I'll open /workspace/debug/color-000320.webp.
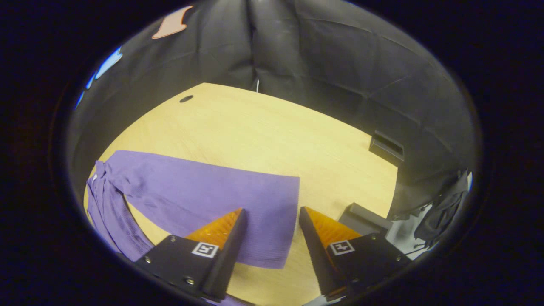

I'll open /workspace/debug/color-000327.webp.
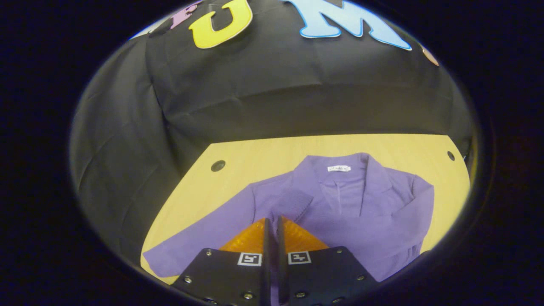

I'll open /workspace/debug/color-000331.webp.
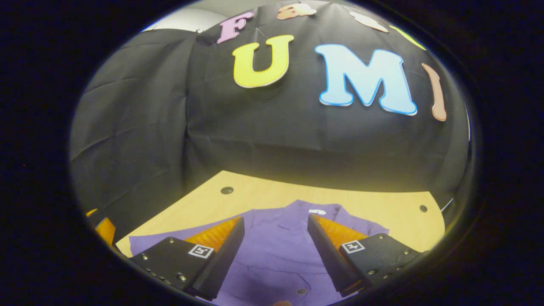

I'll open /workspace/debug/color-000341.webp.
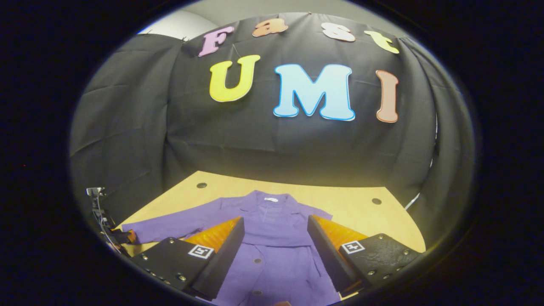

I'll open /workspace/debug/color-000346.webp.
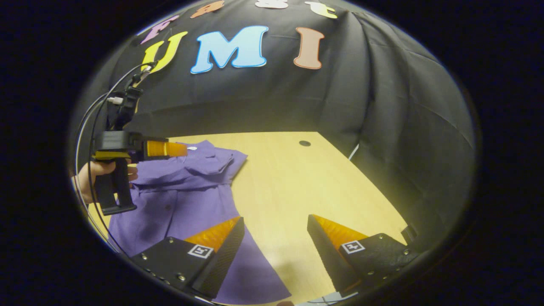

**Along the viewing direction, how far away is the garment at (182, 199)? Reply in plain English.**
Measured from the camera, the garment at (182, 199) is 261 mm away.

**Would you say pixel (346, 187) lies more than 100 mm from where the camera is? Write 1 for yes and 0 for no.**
1

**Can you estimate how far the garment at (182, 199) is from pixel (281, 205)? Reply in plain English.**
Pixel (281, 205) and the garment at (182, 199) sit about 239 mm from each other.

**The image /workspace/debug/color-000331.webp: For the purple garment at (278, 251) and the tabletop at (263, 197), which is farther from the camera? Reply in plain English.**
Looking at the purple garment at (278, 251) and the tabletop at (263, 197), the one further back is the tabletop.

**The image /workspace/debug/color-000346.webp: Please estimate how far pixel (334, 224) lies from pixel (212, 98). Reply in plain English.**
Between pixel (334, 224) and pixel (212, 98), the distance is 655 mm.

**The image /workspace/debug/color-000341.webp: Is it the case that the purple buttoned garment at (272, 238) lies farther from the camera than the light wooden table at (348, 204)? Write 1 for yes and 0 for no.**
0

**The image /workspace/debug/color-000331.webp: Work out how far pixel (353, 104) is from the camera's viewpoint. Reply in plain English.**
From the look of it, pixel (353, 104) is 361 mm from the camera.

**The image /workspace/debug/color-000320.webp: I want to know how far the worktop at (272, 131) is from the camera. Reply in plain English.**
The distance between the camera and the worktop at (272, 131) comes out to 235 mm.

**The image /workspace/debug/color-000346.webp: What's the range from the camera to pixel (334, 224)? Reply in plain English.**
Measured from the camera, pixel (334, 224) is 111 mm away.

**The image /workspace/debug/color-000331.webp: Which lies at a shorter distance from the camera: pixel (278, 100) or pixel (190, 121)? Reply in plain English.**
Measured from the camera, the closer of pixel (278, 100) and pixel (190, 121) is pixel (278, 100).

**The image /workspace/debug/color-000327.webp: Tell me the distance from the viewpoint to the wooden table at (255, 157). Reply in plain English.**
The camera is separated from the wooden table at (255, 157) by 399 mm.

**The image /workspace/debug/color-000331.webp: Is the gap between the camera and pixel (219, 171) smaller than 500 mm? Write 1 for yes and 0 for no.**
0

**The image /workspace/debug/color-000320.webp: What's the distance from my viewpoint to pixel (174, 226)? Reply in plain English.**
The depth of pixel (174, 226) is 117 mm.

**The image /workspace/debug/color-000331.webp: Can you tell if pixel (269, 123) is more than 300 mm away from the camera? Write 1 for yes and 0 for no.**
1

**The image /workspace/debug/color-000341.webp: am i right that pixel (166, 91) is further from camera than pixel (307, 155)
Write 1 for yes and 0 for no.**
1

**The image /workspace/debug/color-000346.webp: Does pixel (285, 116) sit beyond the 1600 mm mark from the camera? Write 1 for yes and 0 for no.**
0

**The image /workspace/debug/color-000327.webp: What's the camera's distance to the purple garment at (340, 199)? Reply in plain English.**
Looking through the camera, the purple garment at (340, 199) is about 220 mm away.

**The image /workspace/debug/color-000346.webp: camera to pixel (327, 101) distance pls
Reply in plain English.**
From the lens, pixel (327, 101) is about 625 mm away.

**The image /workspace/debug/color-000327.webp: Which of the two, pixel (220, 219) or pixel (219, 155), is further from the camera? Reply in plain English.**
Of pixel (220, 219) and pixel (219, 155), the more distant from the viewpoint is pixel (219, 155).

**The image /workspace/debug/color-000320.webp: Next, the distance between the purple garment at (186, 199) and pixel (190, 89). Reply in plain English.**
The actual distance between the purple garment at (186, 199) and pixel (190, 89) is close to 581 mm.

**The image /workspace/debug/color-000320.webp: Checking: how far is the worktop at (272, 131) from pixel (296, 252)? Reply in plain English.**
The real-world distance between the worktop at (272, 131) and pixel (296, 252) is approximately 209 mm.

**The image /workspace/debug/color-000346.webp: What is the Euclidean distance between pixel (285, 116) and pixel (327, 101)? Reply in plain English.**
Measured in 3D, the distance from pixel (285, 116) to pixel (327, 101) is 244 mm.

